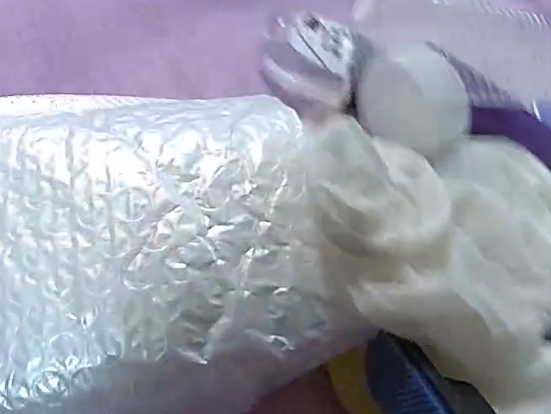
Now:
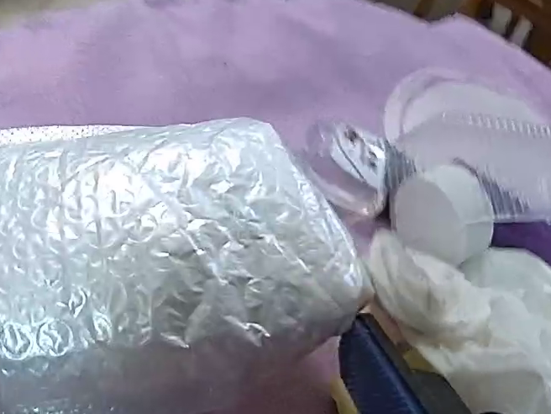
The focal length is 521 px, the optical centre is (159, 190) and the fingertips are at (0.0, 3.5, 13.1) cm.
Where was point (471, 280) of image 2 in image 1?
[446, 173]
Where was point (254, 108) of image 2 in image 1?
[214, 6]
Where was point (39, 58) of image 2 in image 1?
out of view
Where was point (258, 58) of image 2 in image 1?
out of view
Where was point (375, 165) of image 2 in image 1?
[338, 52]
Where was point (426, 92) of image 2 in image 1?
out of view
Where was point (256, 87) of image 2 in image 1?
out of view
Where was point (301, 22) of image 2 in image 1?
out of view
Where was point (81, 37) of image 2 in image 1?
out of view
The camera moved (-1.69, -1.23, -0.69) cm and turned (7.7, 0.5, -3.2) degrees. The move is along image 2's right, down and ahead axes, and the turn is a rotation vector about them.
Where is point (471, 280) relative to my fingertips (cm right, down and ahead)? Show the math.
Same point in image 1: (446, 173)
Lens distortion: too large to triangulate
Estimated depth ≈ 13.2 cm
Right of the camera ≈ 9.2 cm
Down from the camera ≈ 2.6 cm
Offset = (right, down, depth) − fingertips = (9.2, 2.6, 13.2) − (0.0, 3.5, 13.1) = (9.2, -0.9, 0.1) cm
Would the fingertips close on that exact spot? no
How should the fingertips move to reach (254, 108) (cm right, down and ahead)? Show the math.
Same point in image 1: (214, 6)
Lens distortion: small
With the camera's turn undone = (214, 6) rotated by (-7.7, -0.5, 3.2) degrees = (215, 85)
Shift in x = 215 − 254 = -39 px
Pixels from centre = 215 − 159 = 56 px
Depth = (focal length × move right − pixels from centre × move ahead) / shift = (521 × (-1.69) − 56 × (-0.69)) / (-39) = (-880.49 − (-38.64)) / (-39) = -841.85 / (-39) = 21.6 cm
Right of the camera ≈ 4.1 cm
Down from the camera ≈ -3.5 cm
Offset = (right, down, depth) − fingertips = (4.1, -3.5, 21.6) − (0.0, 3.5, 13.1) = (4.1, -7.0, 8.5) cm
Would the fingertips close on that exact spot? no
